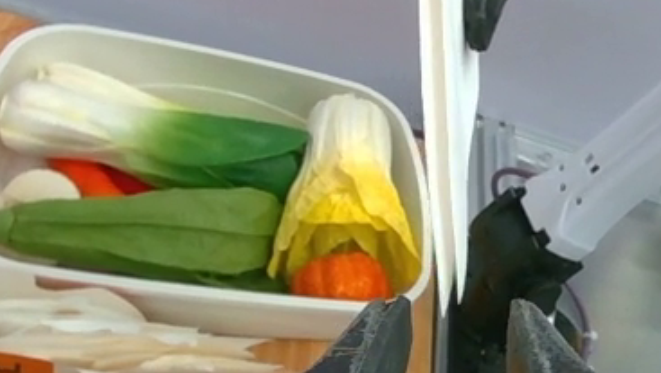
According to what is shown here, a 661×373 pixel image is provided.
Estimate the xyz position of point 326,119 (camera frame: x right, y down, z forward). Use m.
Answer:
(0.000, -0.060, 0.720)

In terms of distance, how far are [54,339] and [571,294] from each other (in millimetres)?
492

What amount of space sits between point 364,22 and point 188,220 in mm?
366

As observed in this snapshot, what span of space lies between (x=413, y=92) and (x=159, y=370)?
1.739 ft

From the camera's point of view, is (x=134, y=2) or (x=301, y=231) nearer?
(x=301, y=231)

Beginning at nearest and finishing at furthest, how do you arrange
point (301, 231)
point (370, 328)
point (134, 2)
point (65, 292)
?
point (370, 328)
point (65, 292)
point (301, 231)
point (134, 2)

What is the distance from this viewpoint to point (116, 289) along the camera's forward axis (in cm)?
55.0

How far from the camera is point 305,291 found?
2.014 ft

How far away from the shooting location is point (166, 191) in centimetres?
61.7

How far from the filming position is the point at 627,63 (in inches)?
33.87

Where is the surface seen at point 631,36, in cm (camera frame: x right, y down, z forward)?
(33.5, -16.8, 83.6)

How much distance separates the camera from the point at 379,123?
72.6 cm

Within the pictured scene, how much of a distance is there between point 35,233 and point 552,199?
0.369m

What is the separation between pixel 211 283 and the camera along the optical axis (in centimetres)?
61.7

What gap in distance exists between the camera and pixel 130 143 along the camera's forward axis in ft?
2.173

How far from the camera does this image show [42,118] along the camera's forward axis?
64.4 cm

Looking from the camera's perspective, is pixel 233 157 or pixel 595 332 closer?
pixel 233 157

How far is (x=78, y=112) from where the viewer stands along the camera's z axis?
656 mm

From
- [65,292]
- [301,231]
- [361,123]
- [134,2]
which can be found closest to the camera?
[65,292]

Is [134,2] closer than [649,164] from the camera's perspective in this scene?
No

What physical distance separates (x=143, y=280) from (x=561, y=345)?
1.711 feet

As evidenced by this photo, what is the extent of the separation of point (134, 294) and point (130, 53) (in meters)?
0.272

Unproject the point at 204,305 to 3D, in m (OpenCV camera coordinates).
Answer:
(-0.087, 0.085, 0.570)
